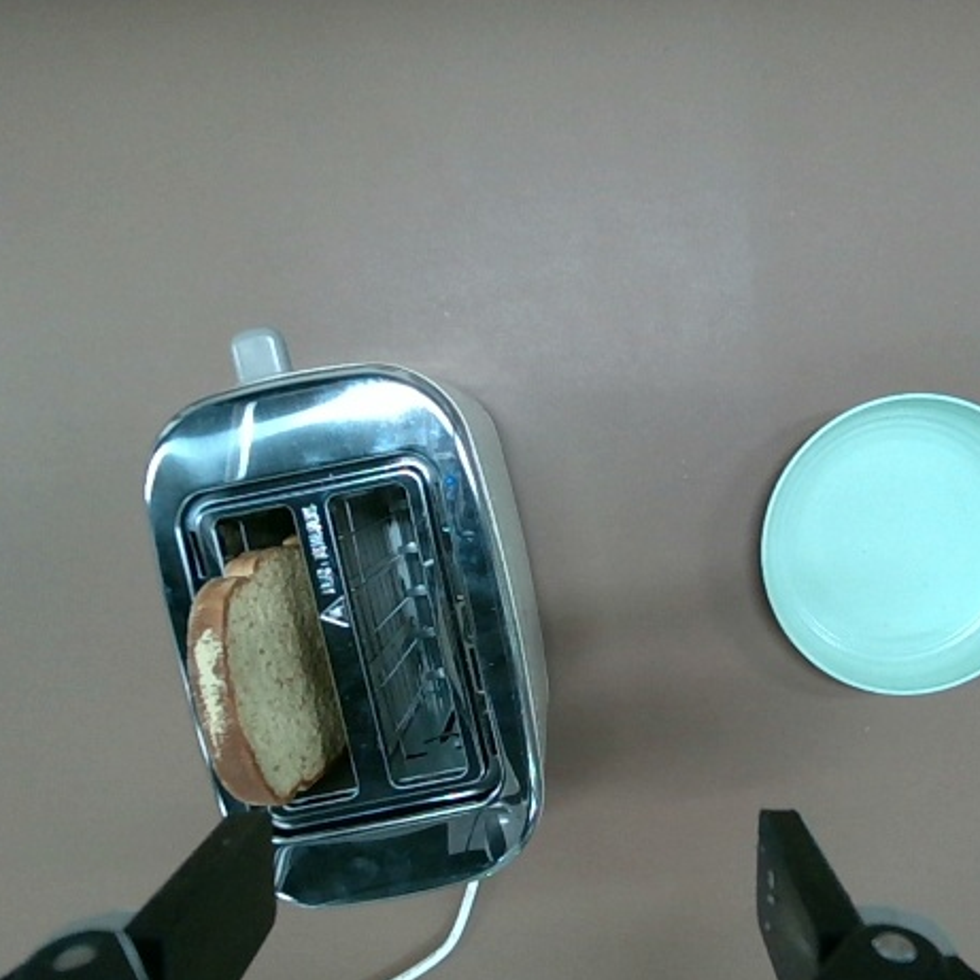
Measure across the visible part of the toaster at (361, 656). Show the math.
Real span ≈ 24.5 cm
Edge pixels: (304, 370), (408, 891)
Span in the image = √((408 - 304)² + (891 - 370)²) = 531 px
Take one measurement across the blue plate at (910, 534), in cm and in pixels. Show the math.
Real span ≈ 19.9 cm
Edge pixels: (910, 394), (910, 694)
Span in the image = 694 - 394 = 300 px
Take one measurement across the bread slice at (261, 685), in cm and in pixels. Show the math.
Real span ≈ 10.5 cm
Edge pixels: (233, 561), (288, 800)
Span in the image = √((288 - 233)² + (800 - 561)²) = 245 px
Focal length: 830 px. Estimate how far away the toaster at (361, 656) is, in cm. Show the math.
Depth = focal length · real span / span in the image = 830 · 24.5 / 531 = 38.3 cm
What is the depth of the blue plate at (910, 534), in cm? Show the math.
Depth = focal length · real span / span in the image = 830 · 19.9 / 300 = 55.1 cm
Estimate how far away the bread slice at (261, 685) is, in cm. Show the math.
Depth = focal length · real span / span in the image = 830 · 10.5 / 245 = 35.6 cm
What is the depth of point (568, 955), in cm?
58.8
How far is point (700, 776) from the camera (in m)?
0.574
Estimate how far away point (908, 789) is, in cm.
57.7
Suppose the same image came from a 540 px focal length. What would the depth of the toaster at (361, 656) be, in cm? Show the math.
Depth = focal length · real span / span in the image = 540 · 24.5 / 531 = 24.9 cm
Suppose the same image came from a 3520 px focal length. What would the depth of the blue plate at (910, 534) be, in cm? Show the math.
Depth = focal length · real span / span in the image = 3520 · 19.9 / 300 = 233.5 cm
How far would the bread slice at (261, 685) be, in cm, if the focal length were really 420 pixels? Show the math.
Depth = focal length · real span / span in the image = 420 · 10.5 / 245 = 18.0 cm
